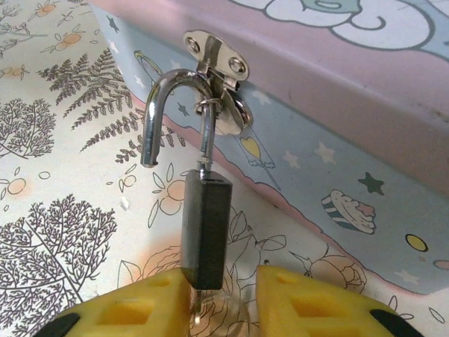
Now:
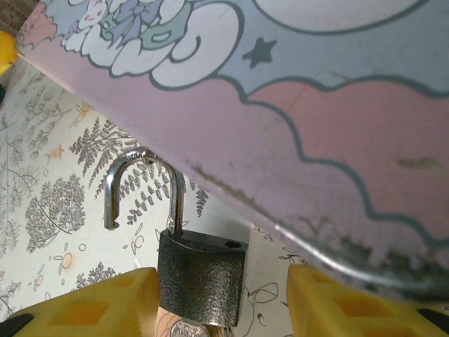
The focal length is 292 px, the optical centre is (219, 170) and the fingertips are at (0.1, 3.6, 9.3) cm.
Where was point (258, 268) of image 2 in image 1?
[267, 222]
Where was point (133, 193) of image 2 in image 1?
[128, 134]
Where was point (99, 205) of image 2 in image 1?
[77, 137]
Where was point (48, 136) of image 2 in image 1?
[3, 52]
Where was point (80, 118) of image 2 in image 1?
[59, 47]
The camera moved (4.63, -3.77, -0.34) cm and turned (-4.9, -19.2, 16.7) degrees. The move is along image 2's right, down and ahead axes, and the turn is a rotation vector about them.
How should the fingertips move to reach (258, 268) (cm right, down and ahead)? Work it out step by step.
In image 1: (267, 222)
Lens distortion: small
Corrected for the turn = (267, 222) rotated by (4.9, 19.2, -16.7) degrees = (387, 168)
Shift in x = 387 - 258 = 129 px
Pixels from centre = 387 - 219 = 168 px
Depth = (focal length * move right - pixels from centre * move ahead) / shift = (292 * 4.63 - 168 * (-0.34)) / 129 = (1351.96 - (-57.12)) / 129 = 1409.08 / 129 = 10.9 cm
Right of the camera = (x - centre x) * depth / focal length = (258 - 219) * 10.9 / 292 = 1.5 cm
Down from the camera = (y - centre y) * depth / focal length = (268 - 170) * 10.9 / 292 = 3.7 cm
Offset = (right, down, depth) - fingertips = (1.5, 3.7, 10.9) - (0.1, 3.6, 9.3) = (1.4, 0.1, 1.6) cm
Would the fingertips close on that exact spot? maybe
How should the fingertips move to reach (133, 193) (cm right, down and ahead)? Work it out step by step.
In image 1: (128, 134)
Lens distortion: small
Corrected for the turn = (128, 134) rotated by (4.9, 19.2, -16.7) degrees = (217, 124)
Shift in x = 217 - 133 = 84 px
Pixels from centre = 217 - 219 = -2 px
Depth = (focal length * move right - pixels from centre * move ahead) / shift = (292 * 4.63 - (-2) * (-0.34)) / 84 = (1351.96 - 0.68) / 84 = 1351.28 / 84 = 16.1 cm
Right of the camera = (x - centre x) * depth / focal length = (133 - 219) * 16.1 / 292 = -4.7 cm
Down from the camera = (y - centre y) * depth / focal length = (193 - 170) * 16.1 / 292 = 1.3 cm
Offset = (right, down, depth) - fingertips = (-4.7, 1.3, 16.1) - (0.1, 3.6, 9.3) = (-4.8, -2.3, 6.8) cm
Would the fingertips close on that exact spot? no
